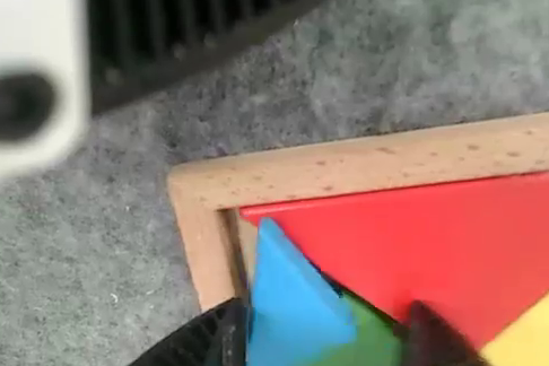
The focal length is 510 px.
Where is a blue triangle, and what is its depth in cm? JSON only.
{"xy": [303, 319], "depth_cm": 12.1}
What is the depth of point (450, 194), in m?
0.110
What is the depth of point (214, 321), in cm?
11.1
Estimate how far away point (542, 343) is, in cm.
12.7
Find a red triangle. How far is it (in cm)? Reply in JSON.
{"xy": [478, 247], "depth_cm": 11.6}
